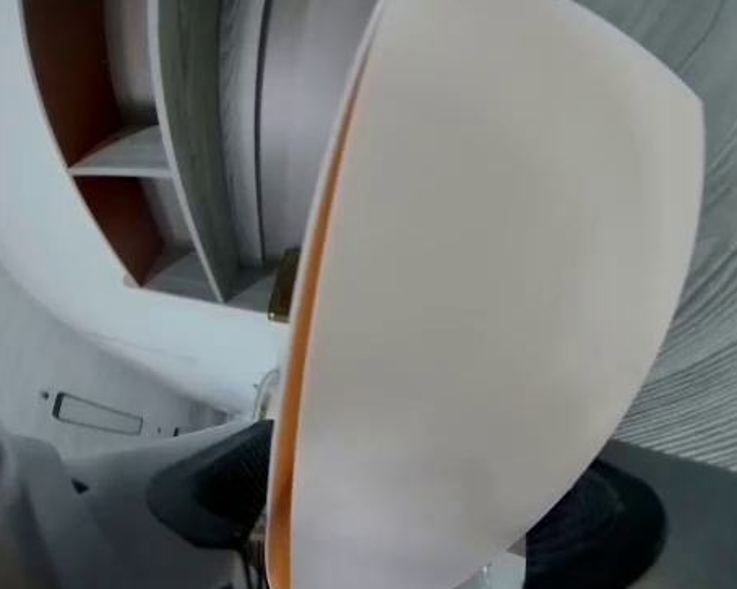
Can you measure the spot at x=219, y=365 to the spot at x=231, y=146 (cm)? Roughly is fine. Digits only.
149
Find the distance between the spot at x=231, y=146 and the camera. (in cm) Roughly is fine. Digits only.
33
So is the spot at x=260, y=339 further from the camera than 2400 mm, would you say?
no
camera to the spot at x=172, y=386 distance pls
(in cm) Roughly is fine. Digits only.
259
